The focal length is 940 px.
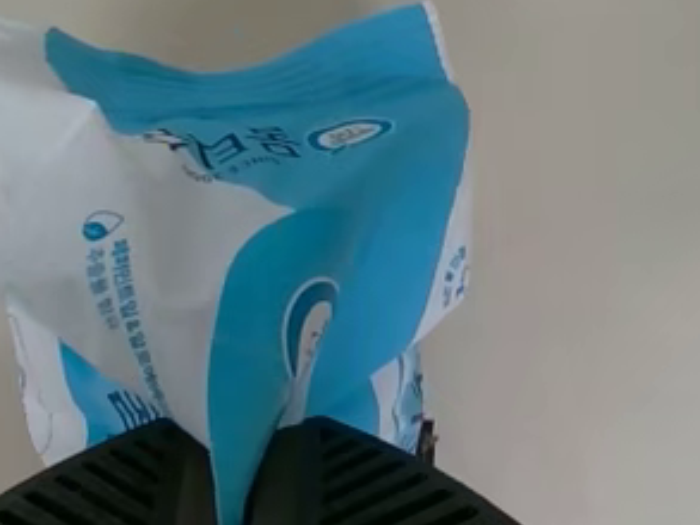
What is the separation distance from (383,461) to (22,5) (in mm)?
109

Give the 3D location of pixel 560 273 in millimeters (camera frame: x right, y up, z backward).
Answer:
(41, -2, -186)

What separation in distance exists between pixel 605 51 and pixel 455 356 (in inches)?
2.57

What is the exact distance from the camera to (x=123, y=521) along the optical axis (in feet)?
0.317

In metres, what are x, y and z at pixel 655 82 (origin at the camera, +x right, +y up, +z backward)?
(0.059, 0.035, -0.188)

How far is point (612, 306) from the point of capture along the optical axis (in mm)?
188

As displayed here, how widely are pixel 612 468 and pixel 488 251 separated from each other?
0.052 metres

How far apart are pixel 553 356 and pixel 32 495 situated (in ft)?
0.378

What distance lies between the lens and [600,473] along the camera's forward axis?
189 mm

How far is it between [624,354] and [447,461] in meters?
0.042

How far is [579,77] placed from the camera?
18.5cm

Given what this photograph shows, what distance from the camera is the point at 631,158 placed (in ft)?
0.615

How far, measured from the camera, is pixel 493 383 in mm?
185

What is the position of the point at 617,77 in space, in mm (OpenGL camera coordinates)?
(51, 35, -186)

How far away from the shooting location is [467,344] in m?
0.184

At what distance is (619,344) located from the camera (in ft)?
0.619

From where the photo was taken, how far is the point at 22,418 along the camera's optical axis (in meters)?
0.170

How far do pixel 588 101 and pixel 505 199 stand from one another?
25 millimetres
